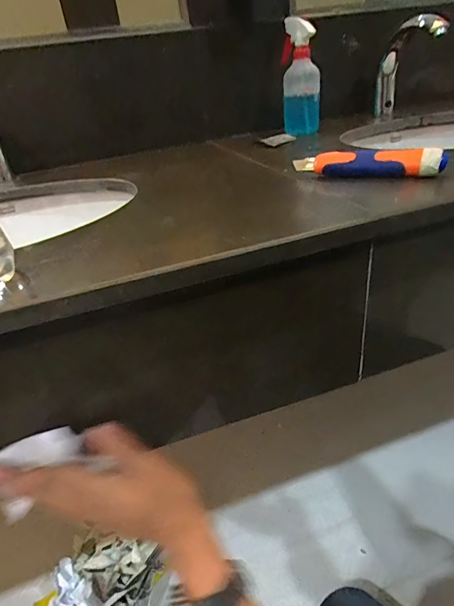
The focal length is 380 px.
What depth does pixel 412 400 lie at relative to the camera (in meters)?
1.267

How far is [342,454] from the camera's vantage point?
1.301m

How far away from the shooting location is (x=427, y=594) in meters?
0.766

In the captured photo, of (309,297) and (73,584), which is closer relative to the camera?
(309,297)

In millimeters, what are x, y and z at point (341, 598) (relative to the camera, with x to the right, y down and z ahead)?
(180, 464, 593)

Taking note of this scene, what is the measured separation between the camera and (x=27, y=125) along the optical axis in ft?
2.808

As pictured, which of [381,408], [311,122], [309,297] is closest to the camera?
[309,297]

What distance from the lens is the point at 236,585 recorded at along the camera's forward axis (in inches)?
12.96

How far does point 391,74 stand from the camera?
28.71 inches

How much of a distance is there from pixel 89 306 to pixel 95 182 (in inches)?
15.41

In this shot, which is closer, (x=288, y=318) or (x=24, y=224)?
(x=288, y=318)

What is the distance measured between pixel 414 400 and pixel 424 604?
2.060 feet

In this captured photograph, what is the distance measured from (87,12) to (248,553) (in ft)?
4.169

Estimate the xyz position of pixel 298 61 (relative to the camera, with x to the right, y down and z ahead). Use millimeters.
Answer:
(131, -440, 689)

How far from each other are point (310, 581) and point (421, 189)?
82.6 centimetres

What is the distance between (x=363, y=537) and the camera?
0.864 metres

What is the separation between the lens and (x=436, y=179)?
0.411 m

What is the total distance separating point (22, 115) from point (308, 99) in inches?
24.48

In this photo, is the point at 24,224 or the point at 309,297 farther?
the point at 24,224

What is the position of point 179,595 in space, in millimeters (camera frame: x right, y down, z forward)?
(-40, 248, 320)

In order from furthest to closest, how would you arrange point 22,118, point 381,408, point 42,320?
point 381,408 > point 22,118 > point 42,320

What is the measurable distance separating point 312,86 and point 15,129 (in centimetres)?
66.1

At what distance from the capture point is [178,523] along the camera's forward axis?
0.324 metres
